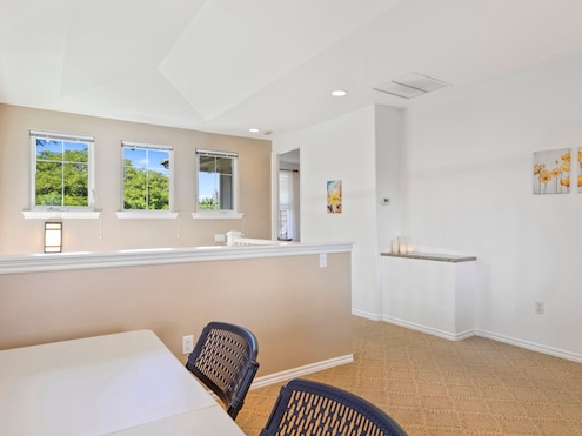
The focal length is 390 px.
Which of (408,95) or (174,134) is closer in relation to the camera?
(408,95)

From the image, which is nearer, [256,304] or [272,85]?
[256,304]

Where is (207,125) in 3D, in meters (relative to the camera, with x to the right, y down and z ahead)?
(-1.21, -1.37, 5.82)

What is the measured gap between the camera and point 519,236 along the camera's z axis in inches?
145

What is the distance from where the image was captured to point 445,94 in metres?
4.28

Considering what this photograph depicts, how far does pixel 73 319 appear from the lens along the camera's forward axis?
2217 mm

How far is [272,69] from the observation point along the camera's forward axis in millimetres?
3775

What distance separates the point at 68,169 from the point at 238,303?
378cm

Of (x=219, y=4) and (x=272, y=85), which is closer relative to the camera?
(x=219, y=4)

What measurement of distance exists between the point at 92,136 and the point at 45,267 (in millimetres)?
3765

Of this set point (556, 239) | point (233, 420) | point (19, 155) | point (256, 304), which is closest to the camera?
point (233, 420)

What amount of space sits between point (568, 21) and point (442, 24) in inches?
35.2

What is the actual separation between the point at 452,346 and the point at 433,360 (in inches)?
18.5

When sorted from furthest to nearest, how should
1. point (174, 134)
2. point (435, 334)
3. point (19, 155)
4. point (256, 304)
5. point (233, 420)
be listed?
point (174, 134), point (19, 155), point (435, 334), point (256, 304), point (233, 420)

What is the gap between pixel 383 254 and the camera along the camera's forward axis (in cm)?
465

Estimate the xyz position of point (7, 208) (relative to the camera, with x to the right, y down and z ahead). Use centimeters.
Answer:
(-336, -11, 489)

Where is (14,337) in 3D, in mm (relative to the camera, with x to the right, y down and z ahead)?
(-1394, 607, 2087)

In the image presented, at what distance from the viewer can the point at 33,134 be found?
5.06 metres

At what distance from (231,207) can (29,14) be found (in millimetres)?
3983

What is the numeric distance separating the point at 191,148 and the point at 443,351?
4519 millimetres

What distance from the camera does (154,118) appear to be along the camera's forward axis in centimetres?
551

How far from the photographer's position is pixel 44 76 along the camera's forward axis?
3974mm

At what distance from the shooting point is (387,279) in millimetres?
4655
